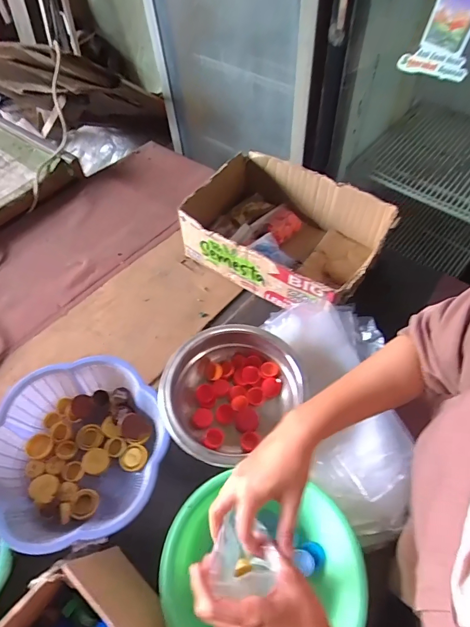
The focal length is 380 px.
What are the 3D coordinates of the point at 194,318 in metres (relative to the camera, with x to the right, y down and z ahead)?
(-0.081, 0.010, 0.753)

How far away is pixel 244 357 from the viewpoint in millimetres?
671

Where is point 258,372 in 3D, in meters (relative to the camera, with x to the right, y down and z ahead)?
(0.041, 0.102, 0.648)

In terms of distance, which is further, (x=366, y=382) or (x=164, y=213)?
(x=164, y=213)

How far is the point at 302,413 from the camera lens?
0.38m

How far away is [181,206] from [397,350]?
508 millimetres

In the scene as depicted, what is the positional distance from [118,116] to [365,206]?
103.8cm

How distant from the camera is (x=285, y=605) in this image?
1.078ft

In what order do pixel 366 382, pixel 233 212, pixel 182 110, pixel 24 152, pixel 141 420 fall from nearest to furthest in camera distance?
pixel 366 382
pixel 141 420
pixel 233 212
pixel 24 152
pixel 182 110

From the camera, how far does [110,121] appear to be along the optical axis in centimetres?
140.5

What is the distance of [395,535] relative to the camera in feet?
1.63

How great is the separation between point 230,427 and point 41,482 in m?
0.29

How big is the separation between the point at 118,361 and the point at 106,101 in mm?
1028

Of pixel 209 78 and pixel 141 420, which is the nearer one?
pixel 141 420

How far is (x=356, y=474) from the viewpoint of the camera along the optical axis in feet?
1.73

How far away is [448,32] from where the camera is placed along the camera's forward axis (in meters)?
0.66

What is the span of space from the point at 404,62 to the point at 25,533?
100.6cm

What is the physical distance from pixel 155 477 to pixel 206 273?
435 millimetres

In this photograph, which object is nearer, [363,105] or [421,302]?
[421,302]

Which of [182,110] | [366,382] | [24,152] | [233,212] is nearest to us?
[366,382]

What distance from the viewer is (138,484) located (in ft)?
1.92

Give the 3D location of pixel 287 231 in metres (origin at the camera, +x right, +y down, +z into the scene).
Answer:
(0.119, -0.185, 0.850)

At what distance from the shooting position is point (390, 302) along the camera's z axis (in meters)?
0.89
